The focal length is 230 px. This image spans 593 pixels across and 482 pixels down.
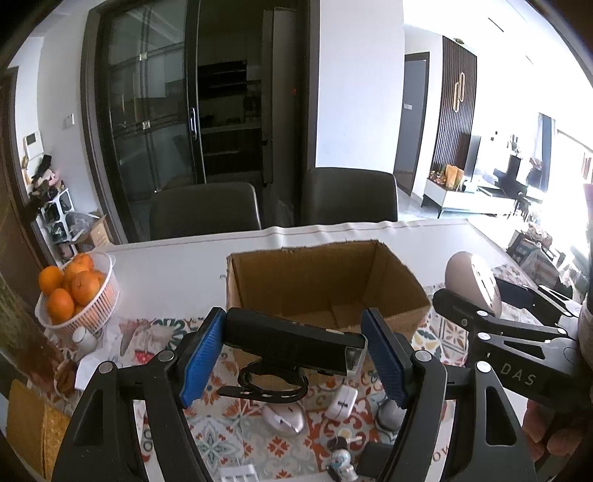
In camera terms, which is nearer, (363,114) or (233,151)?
(363,114)

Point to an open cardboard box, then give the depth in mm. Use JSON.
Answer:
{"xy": [326, 286], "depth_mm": 377}

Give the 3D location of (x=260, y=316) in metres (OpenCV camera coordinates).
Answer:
(-0.017, 0.032, 0.109)

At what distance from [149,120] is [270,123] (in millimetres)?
838

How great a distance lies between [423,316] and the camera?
23.7 centimetres

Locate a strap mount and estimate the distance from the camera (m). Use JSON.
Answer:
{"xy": [293, 343], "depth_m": 0.099}

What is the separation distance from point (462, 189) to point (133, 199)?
3.403 m

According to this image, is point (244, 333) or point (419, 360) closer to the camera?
point (419, 360)

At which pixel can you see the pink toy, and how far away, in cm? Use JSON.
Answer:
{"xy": [473, 282], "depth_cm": 12.0}

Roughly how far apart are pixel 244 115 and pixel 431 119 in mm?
2506

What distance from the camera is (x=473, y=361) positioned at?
74 mm

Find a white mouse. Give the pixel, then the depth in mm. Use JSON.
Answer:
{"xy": [284, 419], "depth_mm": 234}

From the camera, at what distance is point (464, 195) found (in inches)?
83.51

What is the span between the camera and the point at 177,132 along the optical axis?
1173 millimetres

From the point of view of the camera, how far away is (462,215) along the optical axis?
231.0 cm

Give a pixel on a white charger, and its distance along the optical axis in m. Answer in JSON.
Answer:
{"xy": [341, 402], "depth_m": 0.240}

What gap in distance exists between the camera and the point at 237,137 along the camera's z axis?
2.837 metres

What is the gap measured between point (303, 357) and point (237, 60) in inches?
138.05

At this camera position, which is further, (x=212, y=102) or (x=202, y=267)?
(x=212, y=102)

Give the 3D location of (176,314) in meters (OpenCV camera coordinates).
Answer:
(-0.231, 0.124, 0.397)

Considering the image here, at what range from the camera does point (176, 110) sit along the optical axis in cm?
108.4

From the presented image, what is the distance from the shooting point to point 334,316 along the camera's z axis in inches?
15.51
